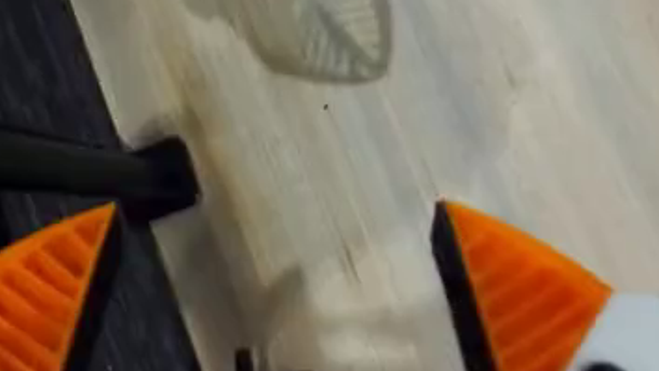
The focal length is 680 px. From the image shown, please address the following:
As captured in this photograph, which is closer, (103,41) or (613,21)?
(613,21)

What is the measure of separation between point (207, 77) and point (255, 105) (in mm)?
38

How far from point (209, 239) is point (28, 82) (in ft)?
3.409

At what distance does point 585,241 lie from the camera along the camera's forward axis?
15.53 inches

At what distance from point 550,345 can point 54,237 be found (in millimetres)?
112

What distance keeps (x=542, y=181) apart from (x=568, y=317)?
10.84 inches

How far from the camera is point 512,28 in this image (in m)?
0.412

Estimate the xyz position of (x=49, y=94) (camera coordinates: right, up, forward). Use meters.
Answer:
(-0.548, 0.179, 1.291)

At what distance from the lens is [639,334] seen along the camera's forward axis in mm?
129

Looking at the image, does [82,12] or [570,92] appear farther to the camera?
[82,12]

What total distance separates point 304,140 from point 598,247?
0.179 metres

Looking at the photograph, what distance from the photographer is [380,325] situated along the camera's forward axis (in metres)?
0.408

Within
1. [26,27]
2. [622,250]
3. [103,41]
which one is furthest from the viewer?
[26,27]

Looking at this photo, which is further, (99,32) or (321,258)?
(99,32)

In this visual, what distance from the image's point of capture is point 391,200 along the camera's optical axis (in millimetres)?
414

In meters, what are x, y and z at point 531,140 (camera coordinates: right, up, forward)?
(0.115, 0.025, 0.404)

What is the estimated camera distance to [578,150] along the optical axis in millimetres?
400

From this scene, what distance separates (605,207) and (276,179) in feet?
0.621

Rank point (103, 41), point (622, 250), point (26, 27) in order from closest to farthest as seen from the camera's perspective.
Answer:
point (622, 250) < point (103, 41) < point (26, 27)

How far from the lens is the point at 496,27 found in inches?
16.28

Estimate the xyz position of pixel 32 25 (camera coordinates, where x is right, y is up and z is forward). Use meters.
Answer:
(-0.590, 0.320, 1.311)

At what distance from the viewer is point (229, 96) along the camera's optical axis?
436 millimetres

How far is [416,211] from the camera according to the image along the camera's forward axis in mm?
411
